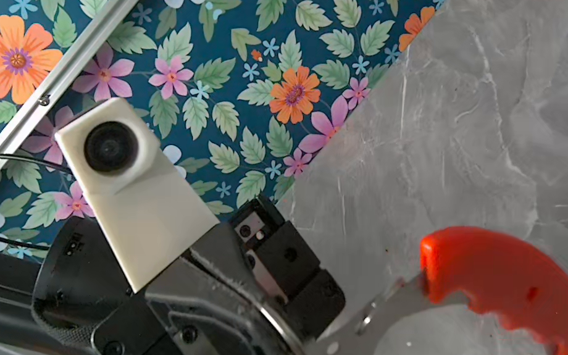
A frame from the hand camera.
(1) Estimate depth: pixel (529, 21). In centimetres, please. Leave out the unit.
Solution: 54.6
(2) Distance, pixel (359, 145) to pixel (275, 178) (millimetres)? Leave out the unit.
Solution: 211
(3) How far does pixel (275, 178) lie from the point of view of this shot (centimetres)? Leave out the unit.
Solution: 81.4
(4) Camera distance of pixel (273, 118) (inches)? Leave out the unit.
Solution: 30.4
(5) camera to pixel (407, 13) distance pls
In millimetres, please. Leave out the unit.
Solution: 779
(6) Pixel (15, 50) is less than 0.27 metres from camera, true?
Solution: Nope.
